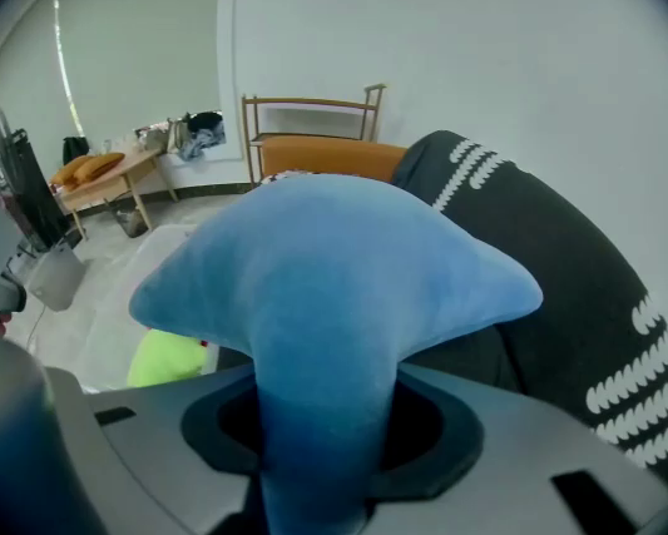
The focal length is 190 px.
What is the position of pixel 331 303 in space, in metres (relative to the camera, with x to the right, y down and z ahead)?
(-0.001, 0.012, 0.063)

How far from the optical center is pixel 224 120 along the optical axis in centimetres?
97.0

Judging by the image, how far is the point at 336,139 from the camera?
0.627m

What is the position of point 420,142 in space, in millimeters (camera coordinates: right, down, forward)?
(332, -482, 618)

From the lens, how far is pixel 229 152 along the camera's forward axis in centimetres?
113.0

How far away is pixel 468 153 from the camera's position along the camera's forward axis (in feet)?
1.448

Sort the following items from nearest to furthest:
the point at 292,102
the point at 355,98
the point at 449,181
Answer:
the point at 449,181, the point at 292,102, the point at 355,98

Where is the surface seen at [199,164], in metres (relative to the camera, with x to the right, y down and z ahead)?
(-0.999, -0.771, 1.143)

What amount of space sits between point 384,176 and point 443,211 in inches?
11.35

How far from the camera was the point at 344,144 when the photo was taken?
0.621 metres

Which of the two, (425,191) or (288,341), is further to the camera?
(425,191)

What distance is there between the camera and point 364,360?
0.061 metres

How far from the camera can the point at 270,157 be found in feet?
1.993

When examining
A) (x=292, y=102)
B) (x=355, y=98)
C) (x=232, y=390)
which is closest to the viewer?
(x=232, y=390)

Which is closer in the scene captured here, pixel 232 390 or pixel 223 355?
pixel 232 390

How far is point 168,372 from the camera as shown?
0.328 meters

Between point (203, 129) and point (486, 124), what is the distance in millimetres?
1583

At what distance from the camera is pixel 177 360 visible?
1.111ft

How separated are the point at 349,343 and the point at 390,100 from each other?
54.69 inches

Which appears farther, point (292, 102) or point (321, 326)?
point (292, 102)

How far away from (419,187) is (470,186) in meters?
0.218

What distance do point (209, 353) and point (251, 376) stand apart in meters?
0.383

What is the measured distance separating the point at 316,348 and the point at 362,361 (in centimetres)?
1.7
